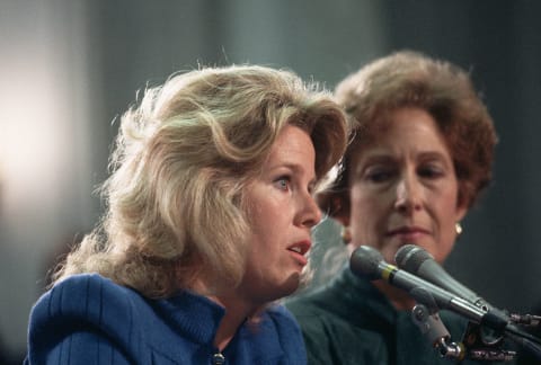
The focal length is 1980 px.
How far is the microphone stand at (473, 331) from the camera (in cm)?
408.6
